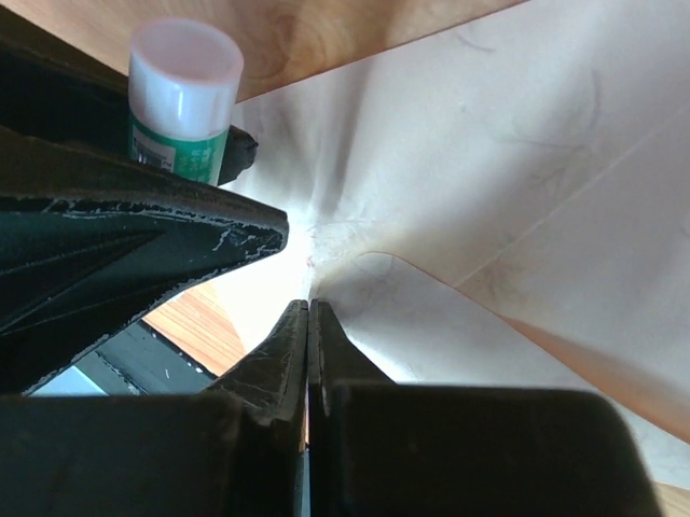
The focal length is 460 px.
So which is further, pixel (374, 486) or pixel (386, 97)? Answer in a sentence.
Pixel (386, 97) sits farther back.
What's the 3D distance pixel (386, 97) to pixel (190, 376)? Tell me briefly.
Roughly 7.5 inches.
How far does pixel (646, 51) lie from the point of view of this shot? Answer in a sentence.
Pixel (646, 51) sits about 2.9 inches away.
